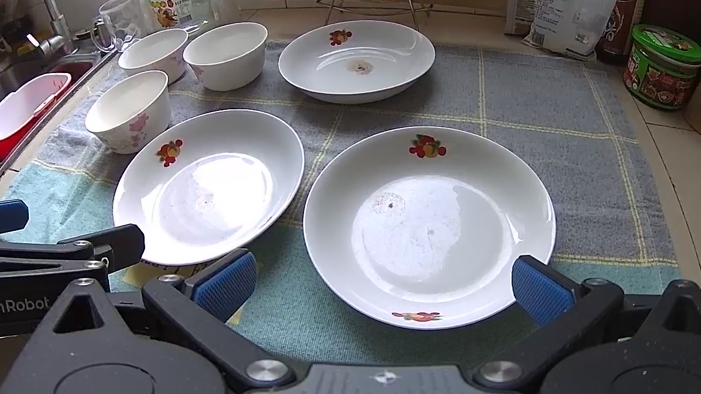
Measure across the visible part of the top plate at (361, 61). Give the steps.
Actual span ≈ 18.1 cm
Edge pixels: (279, 66), (434, 57)
Span in pixels = √((434 − 279)² + (66 − 57)²) = 155 px
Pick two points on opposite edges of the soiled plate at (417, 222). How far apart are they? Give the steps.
Actual span ≈ 17.7 cm
Edge pixels: (303, 228), (555, 228)
Span in pixels = 555 − 303 = 252 px
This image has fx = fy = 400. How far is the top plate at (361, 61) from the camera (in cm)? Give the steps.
Distance from the camera = focal length × actual span ÷ span in pixels = 400 × 18.1 ÷ 155 = 46.7 cm
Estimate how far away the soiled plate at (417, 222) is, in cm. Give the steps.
Distance from the camera = focal length × actual span ÷ span in pixels = 400 × 17.7 ÷ 252 = 28.1 cm
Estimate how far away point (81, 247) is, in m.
0.111
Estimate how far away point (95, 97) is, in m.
0.482
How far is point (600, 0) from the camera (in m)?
0.435
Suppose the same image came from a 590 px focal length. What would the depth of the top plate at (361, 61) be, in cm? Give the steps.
Distance from the camera = focal length × actual span ÷ span in pixels = 590 × 18.1 ÷ 155 = 68.9 cm
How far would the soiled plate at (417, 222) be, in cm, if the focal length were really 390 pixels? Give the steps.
Distance from the camera = focal length × actual span ÷ span in pixels = 390 × 17.7 ÷ 252 = 27.4 cm
